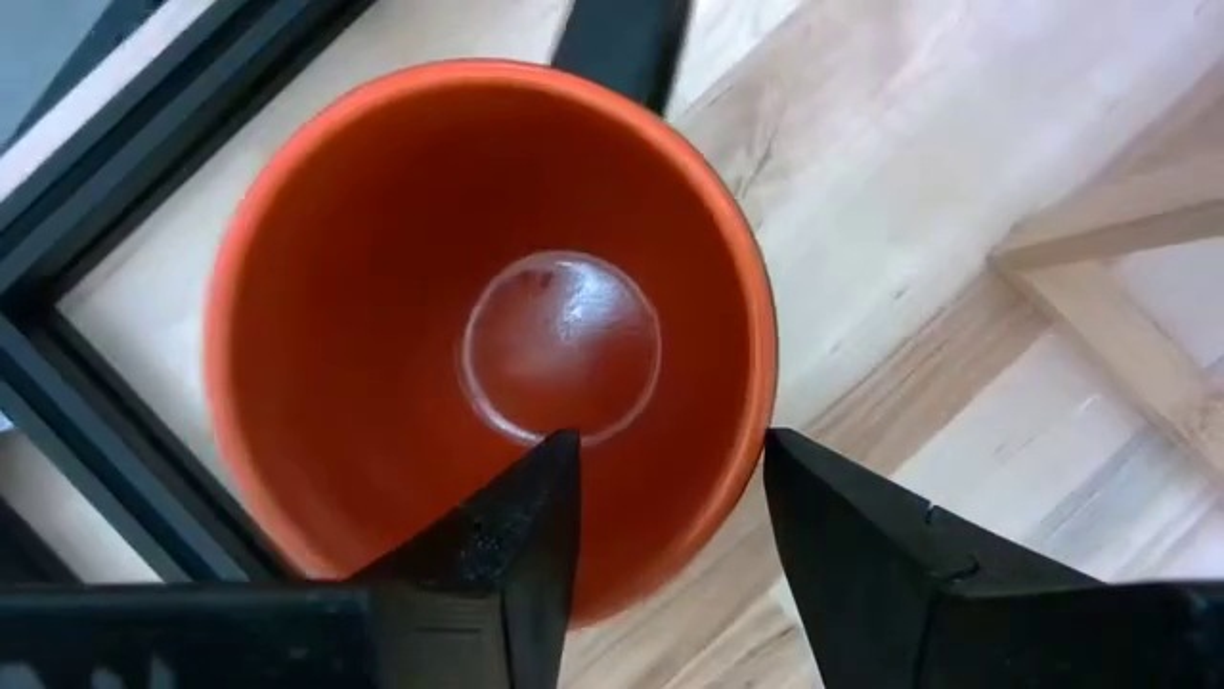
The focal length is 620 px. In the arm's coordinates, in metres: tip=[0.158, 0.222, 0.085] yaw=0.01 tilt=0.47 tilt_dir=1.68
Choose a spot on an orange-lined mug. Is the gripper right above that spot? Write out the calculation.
Orange-lined mug: pixel (490, 286)
Spot straight below the gripper: (675, 458)
Offset right in the picture ≈ -0.040 m
Offset up in the picture ≈ 0.036 m
Picture right, in the arm's axes = (cos(yaw), sin(yaw)) = (cos(0.01), sin(0.01)) = (1.000, 0.010)
Picture up, in the arm's axes = (-sin(yaw), cos(yaw)) = (-0.010, 1.000)
Move = offset right × picture right + offset up × picture up = -0.040 × (1.000, 0.010) + 0.036 × (-0.010, 1.000) = (-0.040, 0.036) m
New position = tip + move = (0.158, 0.222) + (-0.040, 0.036) = (0.118, 0.258) m
Length of the move = √((-0.040)² + 0.036²) = 0.054 m
Lined up (within 0.02 m)? 0.054 ≥ 0.02, so no
